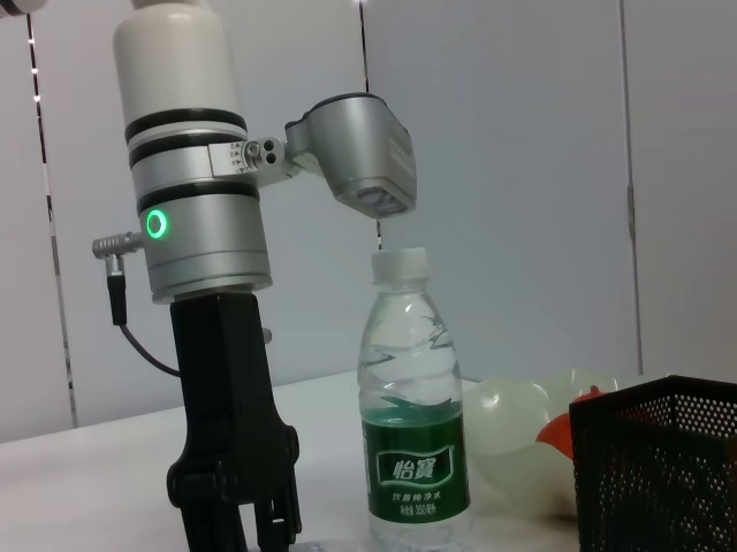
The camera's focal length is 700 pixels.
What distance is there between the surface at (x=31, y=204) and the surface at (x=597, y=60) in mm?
about 597 mm
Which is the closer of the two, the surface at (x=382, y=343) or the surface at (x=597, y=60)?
the surface at (x=382, y=343)
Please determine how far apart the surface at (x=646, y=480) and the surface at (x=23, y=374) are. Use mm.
about 695 mm
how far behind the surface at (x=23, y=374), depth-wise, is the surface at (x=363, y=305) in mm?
about 197 mm
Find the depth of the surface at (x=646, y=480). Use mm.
about 267 mm
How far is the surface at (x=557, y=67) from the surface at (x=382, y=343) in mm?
about 417 mm
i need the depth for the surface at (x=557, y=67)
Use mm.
about 681 mm
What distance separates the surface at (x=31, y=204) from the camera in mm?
about 760 mm
